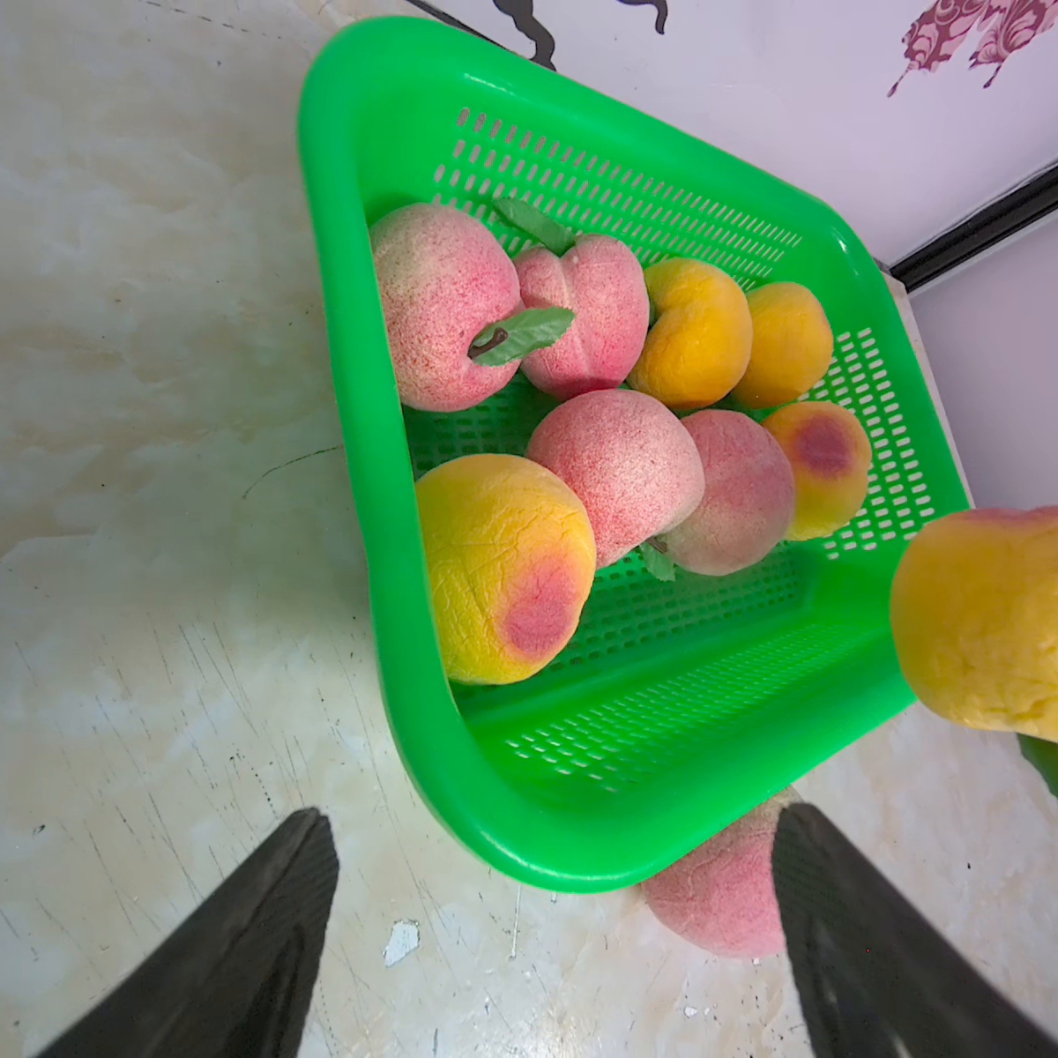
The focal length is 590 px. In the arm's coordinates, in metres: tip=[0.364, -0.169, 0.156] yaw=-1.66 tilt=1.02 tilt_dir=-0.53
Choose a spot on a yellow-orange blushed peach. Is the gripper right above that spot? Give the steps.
Yellow-orange blushed peach: pixel (1004, 622)
Going straight down, the gripper lands at: (312, 814)
Offset right in the image ≈ 0.146 m
Offset up in the image ≈ 0.049 m
Image right, in the arm's axes = (cos(yaw), sin(yaw)) = (cos(-1.66), sin(-1.66)) = (-0.089, -0.996)
Image up, in the arm's axes = (-sin(yaw), cos(yaw)) = (0.996, -0.089)
Move = offset right × image right + offset up × image up = 0.146 × (-0.089, -0.996) + 0.049 × (0.996, -0.089) = (0.036, -0.150) m
Target = tip + move = (0.364, -0.169) + (0.036, -0.150) = (0.400, -0.319) m
Distance to move = √(0.036² + (-0.150)²) = 0.154 m
Lined up (within 0.02 m)? 0.154 ≥ 0.02, so no
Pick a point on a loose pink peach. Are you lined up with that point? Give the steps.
Loose pink peach: pixel (710, 902)
Going straight down, the gripper lands at: (312, 814)
Offset right in the image ≈ 0.140 m
Offset up in the image ≈ -0.030 m
Image right, in the arm's axes = (cos(yaw), sin(yaw)) = (cos(-1.66), sin(-1.66)) = (-0.089, -0.996)
Image up, in the arm's axes = (-sin(yaw), cos(yaw)) = (0.996, -0.089)
Move = offset right × image right + offset up × image up = 0.140 × (-0.089, -0.996) + (-0.030) × (0.996, -0.089) = (-0.042, -0.137) m
Target = tip + move = (0.364, -0.169) + (-0.042, -0.137) = (0.322, -0.306) m
Distance to move = √((-0.042)² + (-0.137)²) = 0.143 m
Lined up (within 0.02 m)? 0.143 ≥ 0.02, so no
